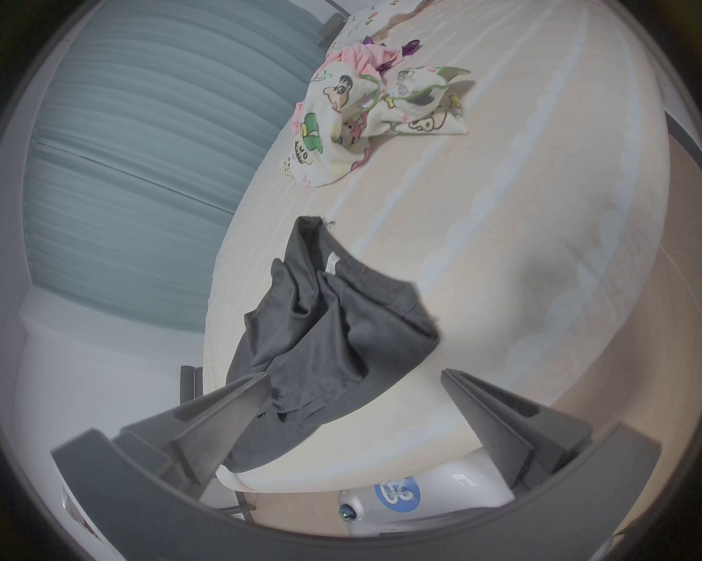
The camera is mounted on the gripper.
What distance is point (512,222) from the camera at, in centimetres?
8.8
Tell me how far into the scene point (242,300) sits, measured from the camera. Answer in centimetres.
41.3
Which is nearer to the camera, would you say: point (263,139) or point (229,437)?
point (229,437)
What distance is point (387,354) from the camera at, in centimetres?
11.8
please estimate depth for point (500,262)
Answer in centimetres.
9.0
Estimate the distance between the camera and point (195,360). Answer in centimetres.
170.9
